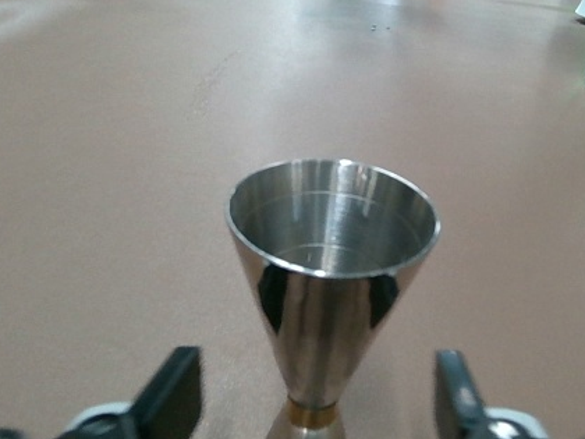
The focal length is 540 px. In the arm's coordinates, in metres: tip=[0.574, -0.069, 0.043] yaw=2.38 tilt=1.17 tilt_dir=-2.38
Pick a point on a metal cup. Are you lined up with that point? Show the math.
Metal cup: pixel (336, 234)
Going straight down, the gripper lands at: (317, 388)
Error right in the picture ≈ 0.001 m
Error up in the picture ≈ 0.003 m
Picture right, in the arm's axes = (cos(yaw), sin(yaw)) = (cos(2.38), sin(2.38)) = (-0.724, 0.690)
Picture up, in the arm's axes = (-sin(yaw), cos(yaw)) = (-0.690, -0.724)
Move = error right · picture right + error up · picture up = 0.001 · (-0.724, 0.690) + 0.003 · (-0.690, -0.724) = (-0.003, -0.001) m
New position = tip + move = (0.574, -0.069) + (-0.003, -0.001) = (0.571, -0.070) m
Distance to move = √((-0.003)² + (-0.001)²) = 0.003 m
Lined up (within 0.02 m)? 0.003 < 0.02, so yes
